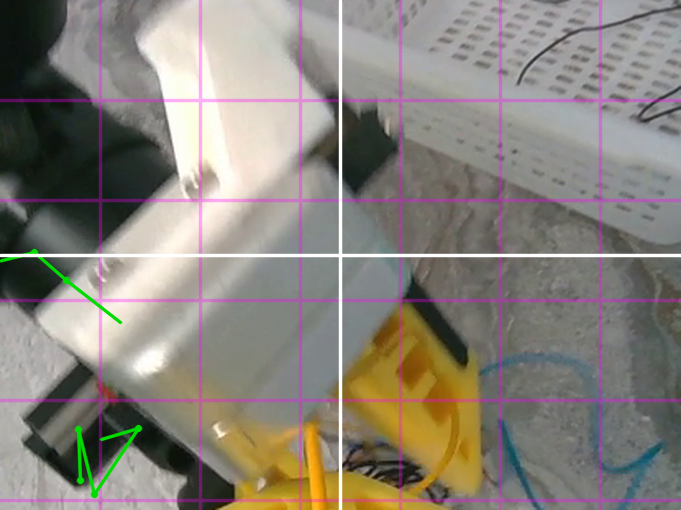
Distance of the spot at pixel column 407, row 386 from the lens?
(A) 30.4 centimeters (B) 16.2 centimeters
B
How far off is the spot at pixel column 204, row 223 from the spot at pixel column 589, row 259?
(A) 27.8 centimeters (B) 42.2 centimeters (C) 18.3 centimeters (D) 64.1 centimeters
A
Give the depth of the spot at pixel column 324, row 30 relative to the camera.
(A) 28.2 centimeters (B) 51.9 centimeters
A
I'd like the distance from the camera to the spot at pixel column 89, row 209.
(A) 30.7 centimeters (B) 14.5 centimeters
B
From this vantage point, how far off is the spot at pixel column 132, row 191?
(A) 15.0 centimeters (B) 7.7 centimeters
A
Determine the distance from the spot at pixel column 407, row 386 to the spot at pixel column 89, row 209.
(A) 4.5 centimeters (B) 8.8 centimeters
B
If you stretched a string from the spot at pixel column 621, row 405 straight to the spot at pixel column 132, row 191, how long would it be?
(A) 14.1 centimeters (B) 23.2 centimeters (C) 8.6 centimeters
B
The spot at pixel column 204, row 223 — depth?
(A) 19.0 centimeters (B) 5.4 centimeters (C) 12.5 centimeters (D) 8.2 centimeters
D
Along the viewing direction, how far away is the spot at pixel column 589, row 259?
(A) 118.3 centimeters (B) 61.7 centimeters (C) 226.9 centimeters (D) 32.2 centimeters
D
